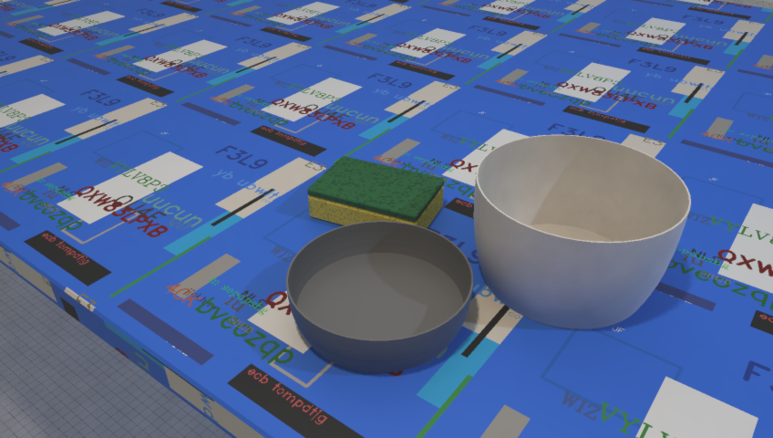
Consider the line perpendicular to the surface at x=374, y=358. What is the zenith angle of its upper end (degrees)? 82
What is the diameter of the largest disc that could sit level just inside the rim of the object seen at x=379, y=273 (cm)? 11.8
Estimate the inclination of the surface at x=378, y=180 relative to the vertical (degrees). 90
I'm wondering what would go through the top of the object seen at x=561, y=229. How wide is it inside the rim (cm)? 13.4
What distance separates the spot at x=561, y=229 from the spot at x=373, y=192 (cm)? 15.2
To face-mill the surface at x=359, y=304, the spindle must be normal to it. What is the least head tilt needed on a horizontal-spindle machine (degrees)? 90
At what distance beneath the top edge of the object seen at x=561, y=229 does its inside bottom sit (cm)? 7.4
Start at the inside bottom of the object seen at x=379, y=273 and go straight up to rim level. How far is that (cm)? 2.5
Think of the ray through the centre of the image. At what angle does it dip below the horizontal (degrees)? 34
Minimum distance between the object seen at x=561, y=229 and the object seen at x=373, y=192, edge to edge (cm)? 4.4
